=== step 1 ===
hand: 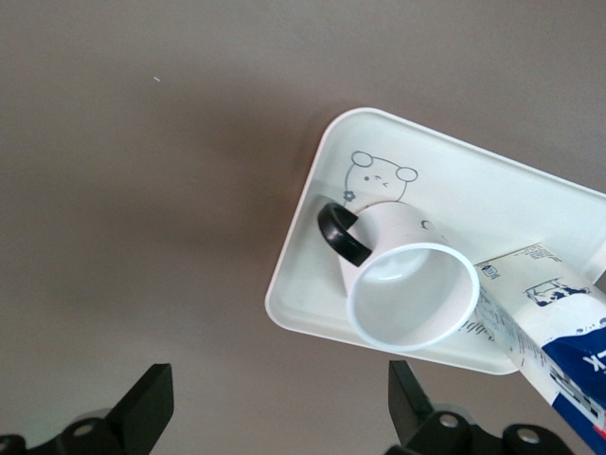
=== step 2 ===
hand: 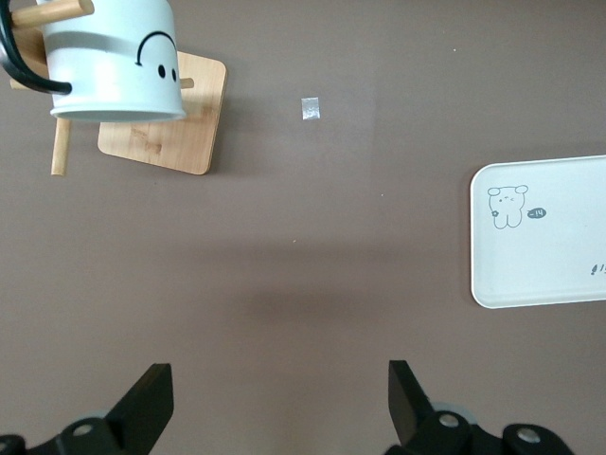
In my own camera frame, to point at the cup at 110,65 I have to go up.
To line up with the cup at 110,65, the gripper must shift left.
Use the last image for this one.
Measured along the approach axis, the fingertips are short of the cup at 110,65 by 8.9 centimeters.
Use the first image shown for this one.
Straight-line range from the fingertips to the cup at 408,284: 21.5 centimeters.
